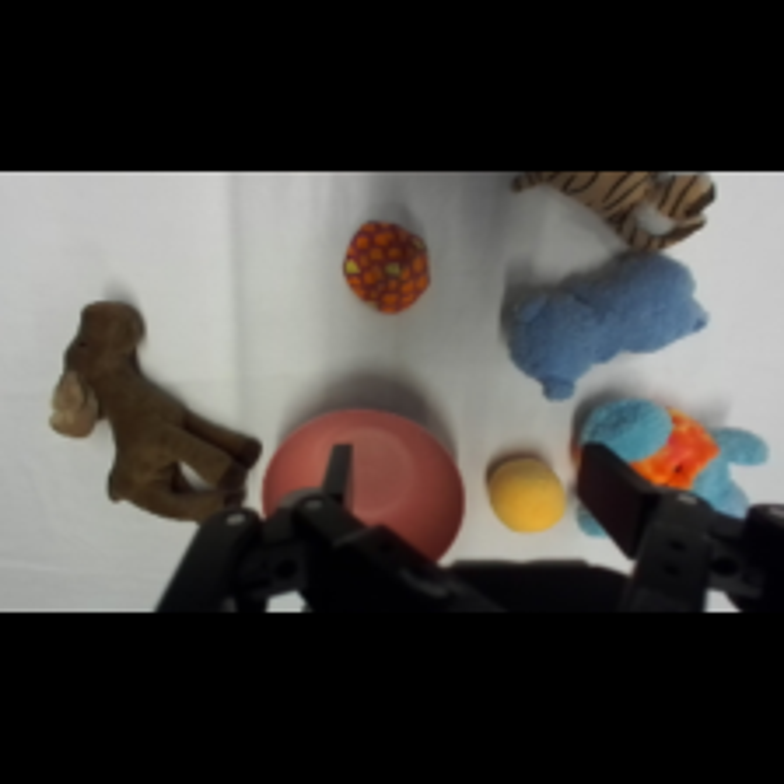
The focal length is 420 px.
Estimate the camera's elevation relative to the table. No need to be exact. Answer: 15 in
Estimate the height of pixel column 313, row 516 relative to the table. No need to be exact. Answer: 12 in
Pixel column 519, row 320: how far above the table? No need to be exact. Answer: 2 in
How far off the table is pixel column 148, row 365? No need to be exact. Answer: 0 in
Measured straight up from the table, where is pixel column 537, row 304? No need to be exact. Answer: 2 in
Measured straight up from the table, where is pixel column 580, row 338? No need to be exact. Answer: 3 in
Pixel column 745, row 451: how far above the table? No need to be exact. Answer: 2 in
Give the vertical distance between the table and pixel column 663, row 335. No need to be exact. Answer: 2 in
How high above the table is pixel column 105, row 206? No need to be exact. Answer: 0 in
